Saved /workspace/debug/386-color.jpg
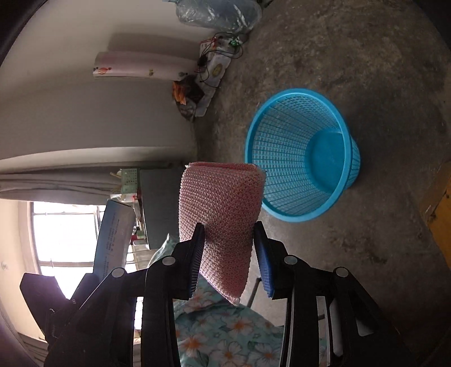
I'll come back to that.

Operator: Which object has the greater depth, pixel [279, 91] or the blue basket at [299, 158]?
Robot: pixel [279, 91]
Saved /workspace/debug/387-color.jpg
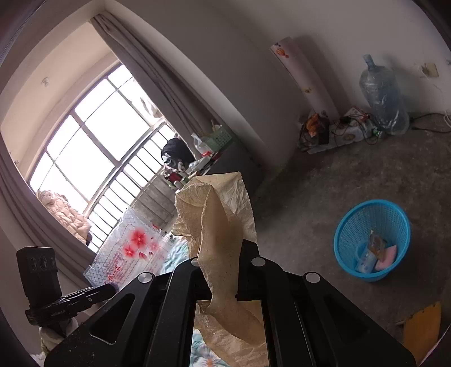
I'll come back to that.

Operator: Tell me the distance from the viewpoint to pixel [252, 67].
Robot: approx. 110.1 centimetres
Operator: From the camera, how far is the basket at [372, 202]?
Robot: approx. 39.8 centimetres
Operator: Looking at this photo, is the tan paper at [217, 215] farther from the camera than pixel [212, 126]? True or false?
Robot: false
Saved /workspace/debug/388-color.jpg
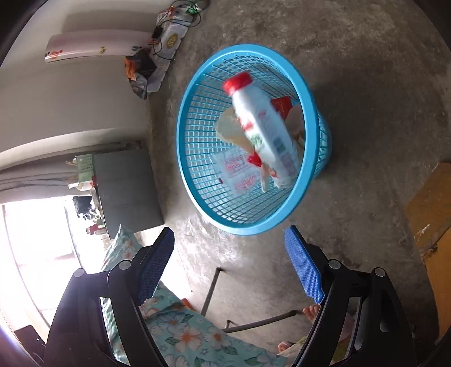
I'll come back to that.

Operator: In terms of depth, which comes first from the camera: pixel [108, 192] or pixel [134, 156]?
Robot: pixel [108, 192]
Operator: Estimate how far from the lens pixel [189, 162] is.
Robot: approx. 29.5 centimetres
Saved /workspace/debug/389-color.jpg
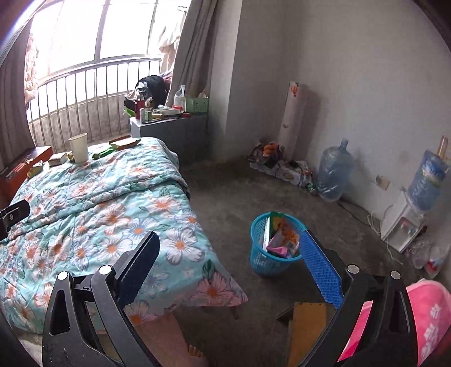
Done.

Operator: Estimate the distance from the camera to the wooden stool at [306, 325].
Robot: approx. 35.4 centimetres
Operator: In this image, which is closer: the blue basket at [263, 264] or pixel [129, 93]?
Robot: the blue basket at [263, 264]
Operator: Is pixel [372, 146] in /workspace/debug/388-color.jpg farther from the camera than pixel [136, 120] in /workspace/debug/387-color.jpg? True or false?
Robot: false
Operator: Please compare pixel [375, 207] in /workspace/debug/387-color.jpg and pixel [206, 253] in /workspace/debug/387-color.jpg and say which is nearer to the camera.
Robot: pixel [206, 253] in /workspace/debug/387-color.jpg
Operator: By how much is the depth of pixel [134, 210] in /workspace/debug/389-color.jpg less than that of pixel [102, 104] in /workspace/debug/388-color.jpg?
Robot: 49.2 centimetres
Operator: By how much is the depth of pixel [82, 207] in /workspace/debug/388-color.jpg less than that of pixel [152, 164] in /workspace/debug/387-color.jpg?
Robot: 109.2 centimetres
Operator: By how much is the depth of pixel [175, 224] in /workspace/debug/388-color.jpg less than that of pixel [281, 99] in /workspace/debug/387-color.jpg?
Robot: 38.1 centimetres
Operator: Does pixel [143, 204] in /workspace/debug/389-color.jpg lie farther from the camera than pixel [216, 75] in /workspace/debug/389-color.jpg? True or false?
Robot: false
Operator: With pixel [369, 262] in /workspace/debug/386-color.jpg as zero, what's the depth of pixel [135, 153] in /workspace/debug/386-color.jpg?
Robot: approx. 75.1 centimetres
